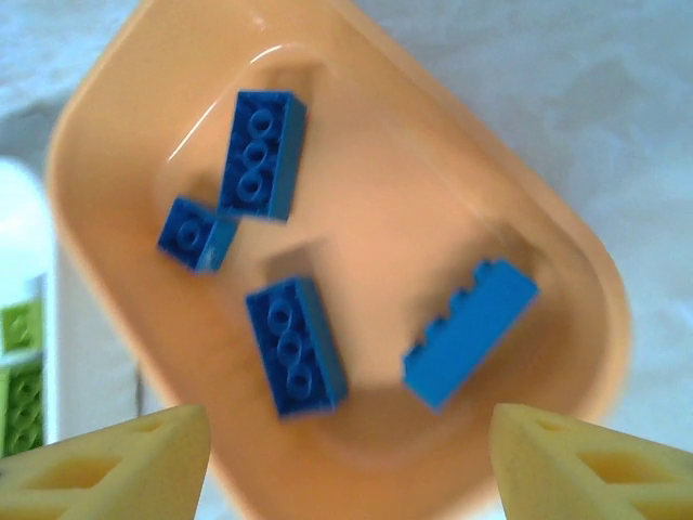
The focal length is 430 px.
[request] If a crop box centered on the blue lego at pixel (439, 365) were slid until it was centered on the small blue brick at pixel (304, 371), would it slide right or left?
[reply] left
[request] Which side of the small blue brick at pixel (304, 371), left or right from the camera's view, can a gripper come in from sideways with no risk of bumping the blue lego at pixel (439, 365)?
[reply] left
